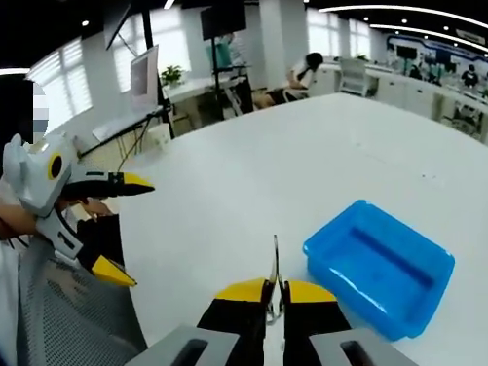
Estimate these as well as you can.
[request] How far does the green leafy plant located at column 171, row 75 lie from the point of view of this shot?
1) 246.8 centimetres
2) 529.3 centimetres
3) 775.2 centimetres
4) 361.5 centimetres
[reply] 1
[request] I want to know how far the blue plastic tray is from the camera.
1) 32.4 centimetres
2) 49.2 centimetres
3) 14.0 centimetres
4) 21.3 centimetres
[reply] 4
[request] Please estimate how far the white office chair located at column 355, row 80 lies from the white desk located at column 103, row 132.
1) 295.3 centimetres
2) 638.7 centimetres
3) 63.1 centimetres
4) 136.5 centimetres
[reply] 1
